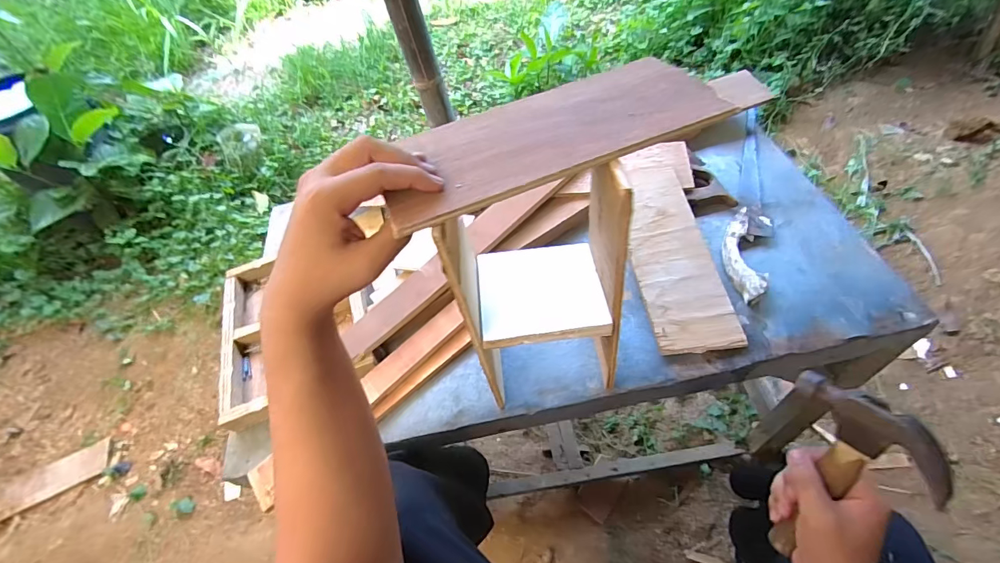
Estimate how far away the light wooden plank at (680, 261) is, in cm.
63.6
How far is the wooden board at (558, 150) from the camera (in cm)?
37.2
